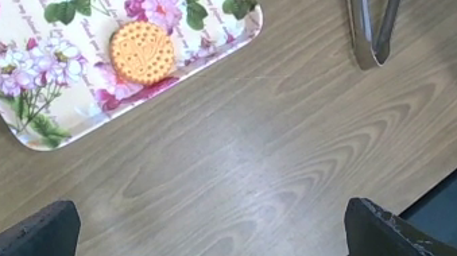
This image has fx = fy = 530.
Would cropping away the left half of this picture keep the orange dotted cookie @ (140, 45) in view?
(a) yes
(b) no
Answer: b
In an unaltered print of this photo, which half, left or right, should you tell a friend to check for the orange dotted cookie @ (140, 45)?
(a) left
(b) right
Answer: a
